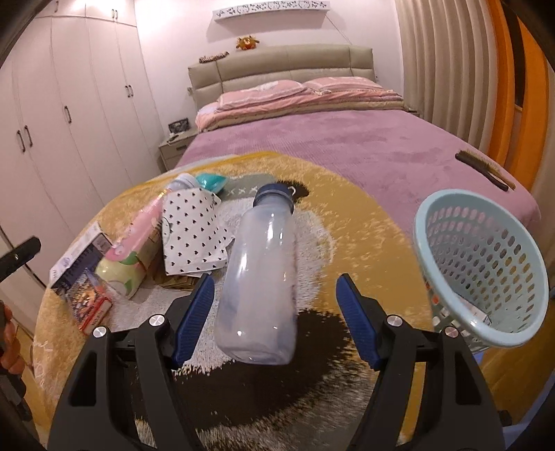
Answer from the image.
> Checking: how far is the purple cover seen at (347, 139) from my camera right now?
920 millimeters, roughly.
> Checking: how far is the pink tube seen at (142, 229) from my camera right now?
195 millimeters, roughly.
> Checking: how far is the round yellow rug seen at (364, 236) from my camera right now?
200 millimeters, roughly.
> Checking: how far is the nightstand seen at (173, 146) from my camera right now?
1860 millimeters, roughly.
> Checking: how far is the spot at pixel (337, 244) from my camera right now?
200 millimeters, roughly.
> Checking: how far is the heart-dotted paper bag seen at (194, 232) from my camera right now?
193 millimeters, roughly.
